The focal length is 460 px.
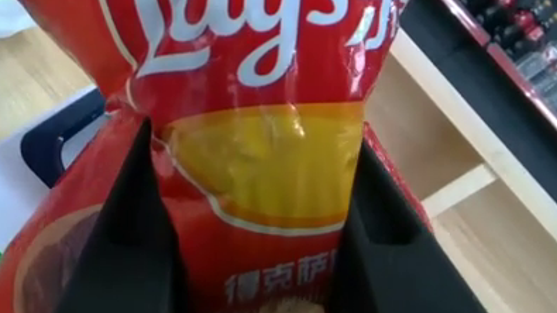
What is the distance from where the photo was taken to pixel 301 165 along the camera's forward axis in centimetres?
6.9

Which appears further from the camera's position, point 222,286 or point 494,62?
point 494,62

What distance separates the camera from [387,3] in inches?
2.83

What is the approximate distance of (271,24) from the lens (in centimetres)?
6.3

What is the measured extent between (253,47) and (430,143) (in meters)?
0.459

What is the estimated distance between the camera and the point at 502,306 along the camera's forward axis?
0.550m

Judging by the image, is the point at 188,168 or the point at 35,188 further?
the point at 35,188

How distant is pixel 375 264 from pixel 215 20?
0.046 metres

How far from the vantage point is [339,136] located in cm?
7.0

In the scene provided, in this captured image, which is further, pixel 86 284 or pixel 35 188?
pixel 35 188

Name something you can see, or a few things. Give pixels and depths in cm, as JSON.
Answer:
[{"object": "scanner", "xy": [9, 217], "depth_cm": 15.5}, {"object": "chips bag", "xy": [255, 83], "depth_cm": 6.5}]

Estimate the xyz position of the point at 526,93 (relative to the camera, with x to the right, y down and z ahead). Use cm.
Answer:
(103.3, -26.9, 209.8)

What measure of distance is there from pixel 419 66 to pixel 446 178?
0.105m

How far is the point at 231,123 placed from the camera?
6.5cm

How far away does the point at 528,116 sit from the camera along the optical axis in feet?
7.087

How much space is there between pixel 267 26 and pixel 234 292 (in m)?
0.043

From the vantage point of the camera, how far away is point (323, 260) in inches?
3.15

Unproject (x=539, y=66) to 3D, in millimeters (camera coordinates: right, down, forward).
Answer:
(1092, -384, 2109)
